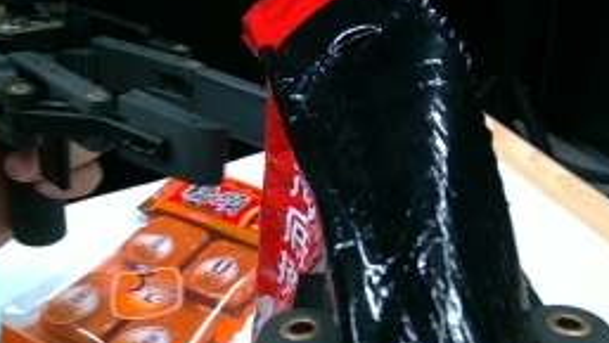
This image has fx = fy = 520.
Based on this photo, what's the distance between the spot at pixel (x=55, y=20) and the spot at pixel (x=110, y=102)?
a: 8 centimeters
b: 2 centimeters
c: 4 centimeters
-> a
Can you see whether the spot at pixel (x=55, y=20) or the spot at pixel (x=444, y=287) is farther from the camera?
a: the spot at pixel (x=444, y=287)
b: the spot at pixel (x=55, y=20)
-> b
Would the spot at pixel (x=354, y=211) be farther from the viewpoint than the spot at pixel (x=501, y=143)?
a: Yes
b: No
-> b
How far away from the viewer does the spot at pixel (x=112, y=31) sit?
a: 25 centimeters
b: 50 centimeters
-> a
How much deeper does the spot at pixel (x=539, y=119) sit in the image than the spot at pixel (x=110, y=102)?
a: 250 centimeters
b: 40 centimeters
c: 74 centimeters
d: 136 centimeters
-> d
